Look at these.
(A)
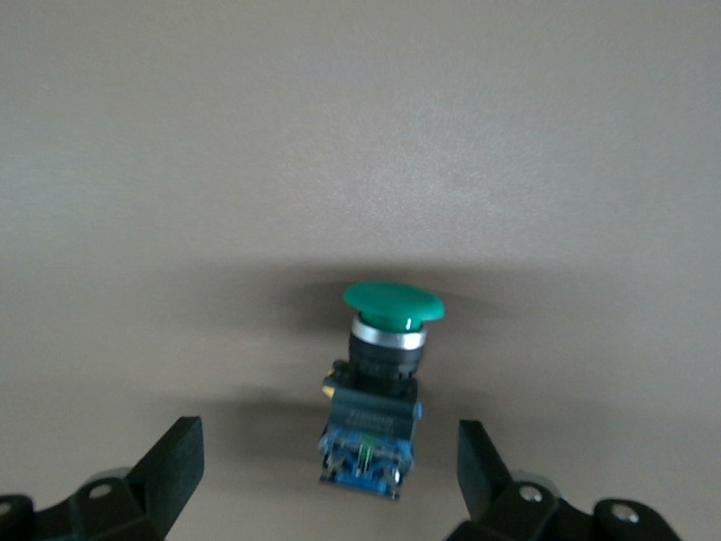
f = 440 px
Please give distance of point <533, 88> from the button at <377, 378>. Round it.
Approx. 13 cm.
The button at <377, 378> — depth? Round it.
Approx. 16 cm.
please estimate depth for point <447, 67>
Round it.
Approx. 17 cm.
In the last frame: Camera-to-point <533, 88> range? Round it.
Approx. 17 cm.
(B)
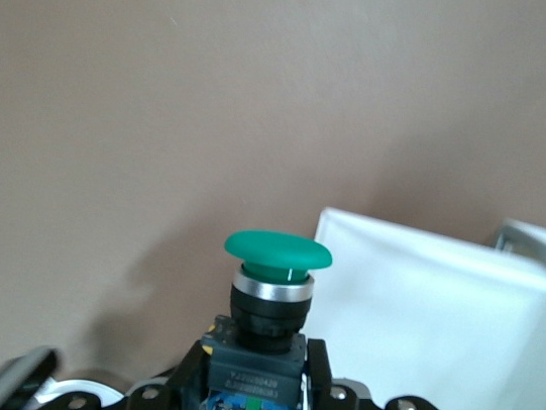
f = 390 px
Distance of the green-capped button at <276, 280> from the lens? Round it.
Approx. 13 cm.
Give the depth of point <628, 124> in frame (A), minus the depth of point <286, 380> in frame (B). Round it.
4 cm.
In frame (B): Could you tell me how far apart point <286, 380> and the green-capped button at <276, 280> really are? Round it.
Approx. 3 cm.
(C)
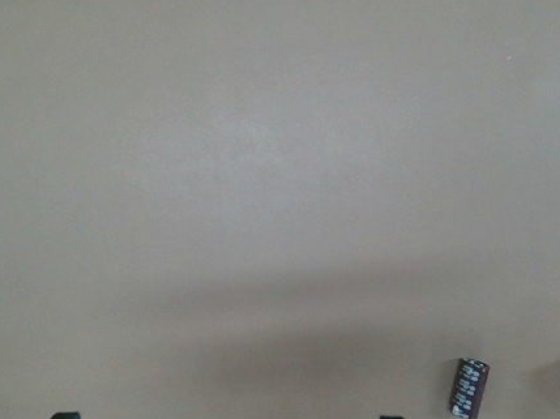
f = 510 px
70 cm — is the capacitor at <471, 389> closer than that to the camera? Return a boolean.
True
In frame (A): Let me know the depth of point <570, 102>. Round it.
Approx. 17 cm.
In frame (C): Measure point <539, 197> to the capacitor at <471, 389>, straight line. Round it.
Approx. 23 cm.
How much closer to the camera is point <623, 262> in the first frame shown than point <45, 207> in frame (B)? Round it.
23 cm.
